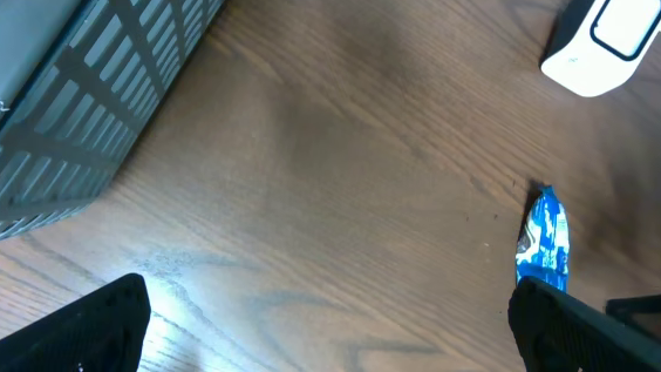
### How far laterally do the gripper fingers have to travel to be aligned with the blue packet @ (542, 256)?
Right: 0.25m.

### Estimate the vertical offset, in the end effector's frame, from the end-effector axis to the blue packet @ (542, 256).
Down: 0.22m.

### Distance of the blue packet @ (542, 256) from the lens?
0.44m.

